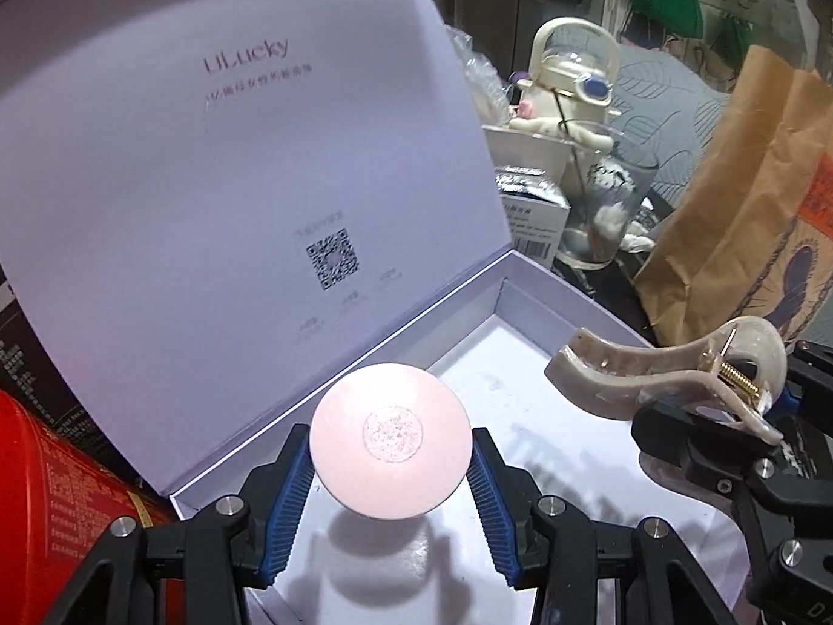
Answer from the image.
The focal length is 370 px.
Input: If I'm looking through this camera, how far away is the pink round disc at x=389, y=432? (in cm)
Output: 10.8 cm
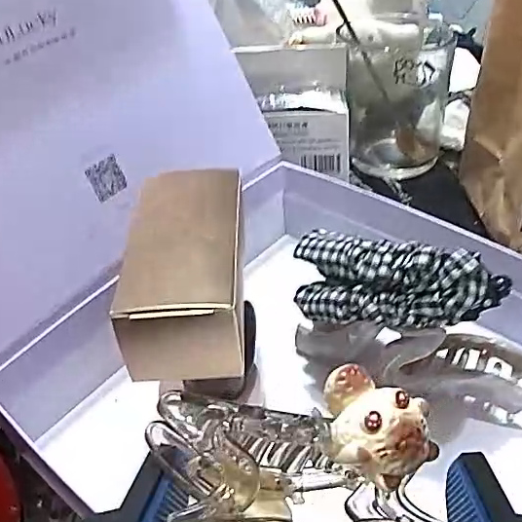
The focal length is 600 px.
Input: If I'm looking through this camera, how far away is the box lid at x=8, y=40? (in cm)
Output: 24.3 cm
